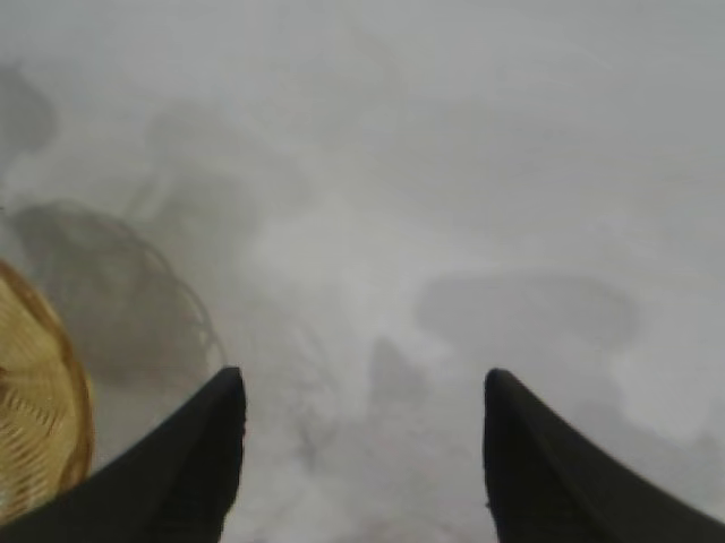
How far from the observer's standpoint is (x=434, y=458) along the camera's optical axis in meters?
0.23

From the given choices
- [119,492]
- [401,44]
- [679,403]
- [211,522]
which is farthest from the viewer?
[401,44]

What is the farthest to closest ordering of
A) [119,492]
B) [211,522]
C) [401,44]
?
1. [401,44]
2. [211,522]
3. [119,492]

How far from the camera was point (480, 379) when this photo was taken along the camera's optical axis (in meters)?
0.23

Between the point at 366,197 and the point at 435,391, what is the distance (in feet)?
0.29

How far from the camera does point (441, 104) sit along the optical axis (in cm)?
25.8

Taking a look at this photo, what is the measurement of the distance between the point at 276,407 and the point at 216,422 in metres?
0.15

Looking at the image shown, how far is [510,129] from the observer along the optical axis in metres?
0.25

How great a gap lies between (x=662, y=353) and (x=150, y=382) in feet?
0.70

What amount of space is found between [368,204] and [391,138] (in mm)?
32

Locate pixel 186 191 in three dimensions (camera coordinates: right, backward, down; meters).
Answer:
(-0.088, -0.284, -0.033)

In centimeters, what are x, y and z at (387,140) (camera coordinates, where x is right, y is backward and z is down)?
(1.0, -26.1, -5.4)

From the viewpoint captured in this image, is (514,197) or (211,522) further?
(514,197)

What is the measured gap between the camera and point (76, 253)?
0.962 ft

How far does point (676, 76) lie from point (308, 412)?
0.20m

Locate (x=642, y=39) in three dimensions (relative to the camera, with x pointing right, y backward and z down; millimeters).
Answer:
(113, -240, -91)

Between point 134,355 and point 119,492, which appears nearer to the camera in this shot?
point 119,492

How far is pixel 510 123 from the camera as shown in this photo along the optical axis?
247mm

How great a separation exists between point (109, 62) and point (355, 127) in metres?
0.15

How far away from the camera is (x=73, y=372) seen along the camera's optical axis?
0.24 m

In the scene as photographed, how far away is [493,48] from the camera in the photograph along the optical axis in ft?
0.84

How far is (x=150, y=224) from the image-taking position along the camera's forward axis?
285 mm

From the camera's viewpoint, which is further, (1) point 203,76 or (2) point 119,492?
(1) point 203,76
